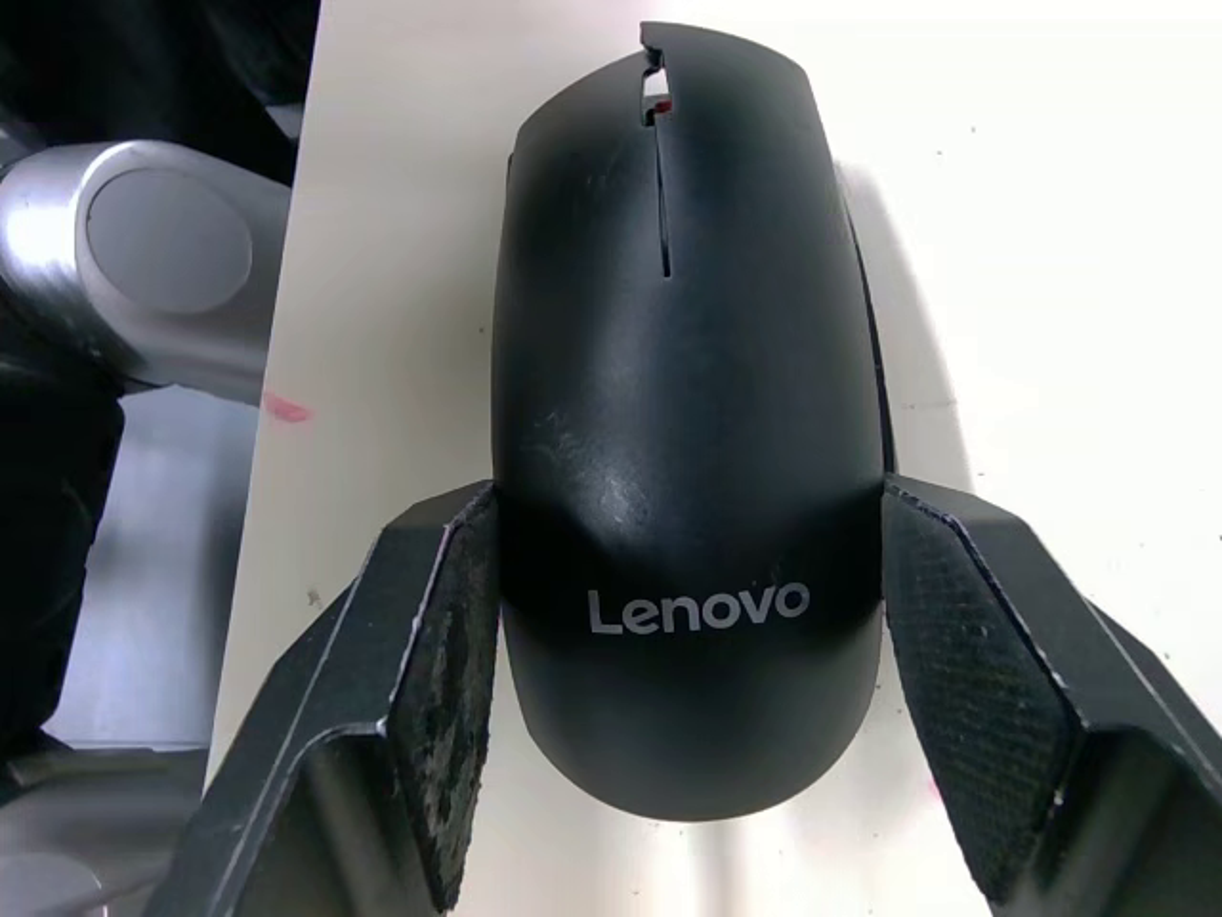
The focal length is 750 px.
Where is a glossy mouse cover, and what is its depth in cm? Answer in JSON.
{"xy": [690, 419], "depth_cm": 8.9}
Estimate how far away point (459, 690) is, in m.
0.073
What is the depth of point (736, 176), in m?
0.100
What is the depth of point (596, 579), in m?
0.088
